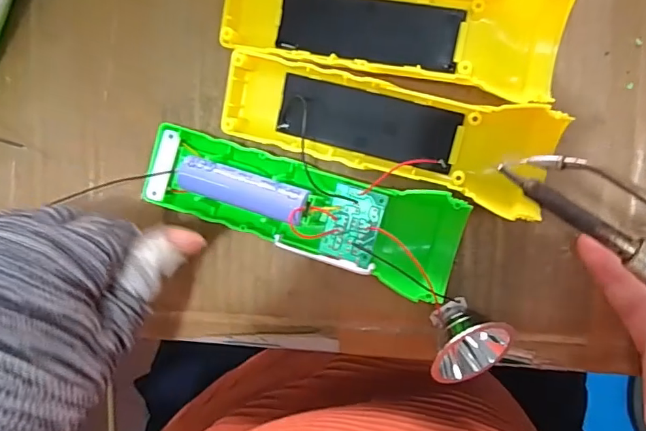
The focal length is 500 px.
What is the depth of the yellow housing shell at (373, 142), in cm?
24.4
